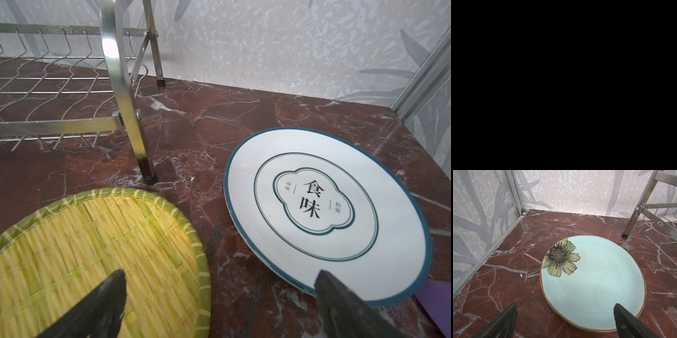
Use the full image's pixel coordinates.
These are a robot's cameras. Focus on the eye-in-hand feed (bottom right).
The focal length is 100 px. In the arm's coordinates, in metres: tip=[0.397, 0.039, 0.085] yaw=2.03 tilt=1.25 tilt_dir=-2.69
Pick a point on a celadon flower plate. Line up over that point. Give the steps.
Celadon flower plate: at (600, 282)
Where the gripper would land: (565, 327)
Offset right in the picture ≈ 0.070 m
Offset up in the picture ≈ 0.066 m
Picture right, in the arm's axes = (cos(yaw), sin(yaw)) = (cos(2.03), sin(2.03)) = (-0.443, 0.896)
Picture up, in the arm's axes = (-sin(yaw), cos(yaw)) = (-0.896, -0.443)
Move = offset right × picture right + offset up × picture up = 0.070 × (-0.443, 0.896) + 0.066 × (-0.896, -0.443) = (-0.090, 0.033) m
Goal = tip + move = (0.397, 0.039) + (-0.090, 0.033) = (0.307, 0.072) m
Distance to move = √((-0.090)² + 0.033²) = 0.096 m
Already lined up (within 0.02 m)? 0.096 ≥ 0.02, so no
